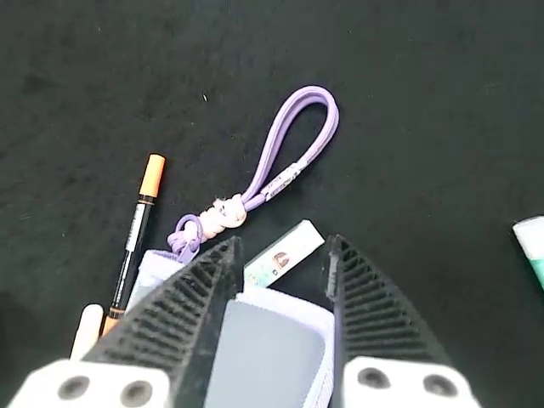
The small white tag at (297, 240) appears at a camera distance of 9.0 inches.
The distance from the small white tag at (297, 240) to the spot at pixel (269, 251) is 0.7 inches.
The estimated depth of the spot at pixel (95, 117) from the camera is 9.3 inches.
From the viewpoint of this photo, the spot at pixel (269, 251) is 9.0 inches away.
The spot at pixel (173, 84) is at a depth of 9.6 inches.
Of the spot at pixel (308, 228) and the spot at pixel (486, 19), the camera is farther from the spot at pixel (486, 19).
